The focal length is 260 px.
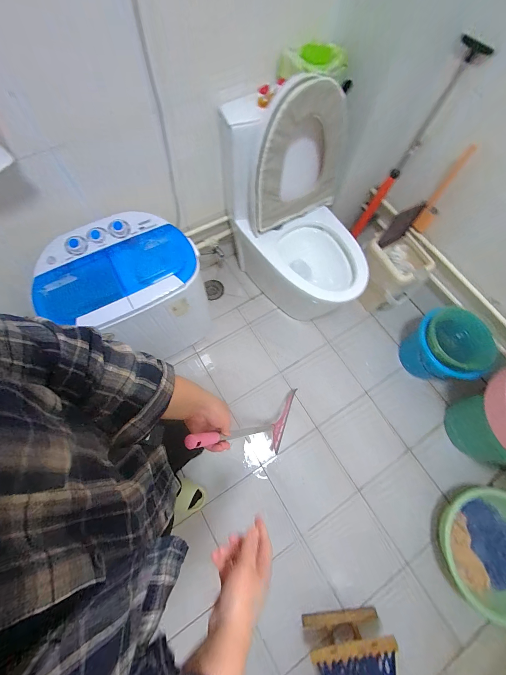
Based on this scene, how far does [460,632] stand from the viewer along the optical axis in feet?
3.483

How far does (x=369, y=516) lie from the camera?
1167mm

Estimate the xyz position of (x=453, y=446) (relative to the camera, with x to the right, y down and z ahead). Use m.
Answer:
(0.990, 0.538, 1.306)

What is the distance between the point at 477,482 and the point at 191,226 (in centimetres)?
174.3

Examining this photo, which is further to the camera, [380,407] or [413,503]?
[380,407]

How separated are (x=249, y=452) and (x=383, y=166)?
1.504 metres

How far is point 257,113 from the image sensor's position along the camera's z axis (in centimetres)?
81.5

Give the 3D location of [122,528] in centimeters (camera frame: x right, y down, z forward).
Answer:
(-12.7, 18.4, 25.6)

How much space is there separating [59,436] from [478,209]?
5.315 feet

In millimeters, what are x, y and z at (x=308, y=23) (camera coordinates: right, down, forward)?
(173, -979, 825)

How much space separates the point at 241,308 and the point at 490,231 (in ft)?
3.955

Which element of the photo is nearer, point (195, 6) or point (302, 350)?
point (195, 6)

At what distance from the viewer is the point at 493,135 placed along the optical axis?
97.3 centimetres

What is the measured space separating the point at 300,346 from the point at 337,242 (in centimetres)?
53.7

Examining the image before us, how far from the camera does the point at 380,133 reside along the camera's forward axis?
1151 millimetres

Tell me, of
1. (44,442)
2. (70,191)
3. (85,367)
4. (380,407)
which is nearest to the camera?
(44,442)

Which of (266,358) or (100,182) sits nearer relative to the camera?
(100,182)

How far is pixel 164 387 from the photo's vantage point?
37.9 centimetres

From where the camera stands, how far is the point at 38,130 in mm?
661

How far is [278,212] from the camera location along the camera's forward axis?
106.9 cm

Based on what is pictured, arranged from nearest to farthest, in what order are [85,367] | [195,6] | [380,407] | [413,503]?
1. [85,367]
2. [195,6]
3. [413,503]
4. [380,407]

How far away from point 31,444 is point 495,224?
5.474ft

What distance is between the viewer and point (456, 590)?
1058 mm
